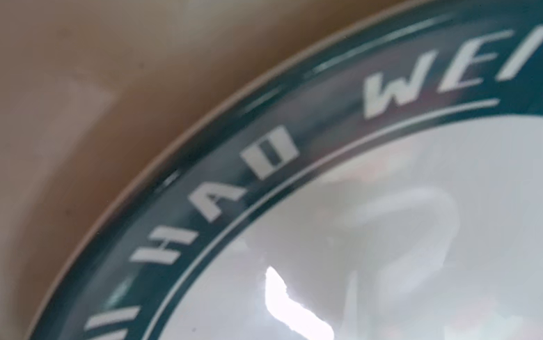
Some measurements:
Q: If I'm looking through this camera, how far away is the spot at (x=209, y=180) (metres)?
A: 0.069 m, roughly.
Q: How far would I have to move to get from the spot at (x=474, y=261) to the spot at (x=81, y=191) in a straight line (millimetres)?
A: I'd say 88 mm.
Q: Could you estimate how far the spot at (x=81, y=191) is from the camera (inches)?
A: It's 2.7 in away.
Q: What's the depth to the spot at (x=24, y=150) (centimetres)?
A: 5.9 cm.
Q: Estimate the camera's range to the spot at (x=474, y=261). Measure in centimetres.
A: About 11.3 cm from the camera.
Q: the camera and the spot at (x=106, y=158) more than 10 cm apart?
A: No.
